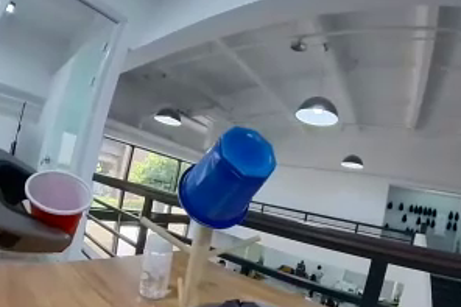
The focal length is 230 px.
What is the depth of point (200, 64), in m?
4.210
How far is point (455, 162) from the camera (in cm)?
461.1
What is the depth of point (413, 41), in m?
2.607
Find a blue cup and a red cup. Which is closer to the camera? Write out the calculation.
Blue cup: at (228, 178), depth ≈ 16.5 cm
Red cup: at (58, 201), depth ≈ 23.5 cm
Comparison: 16.5 < 23.5
Closer: blue cup
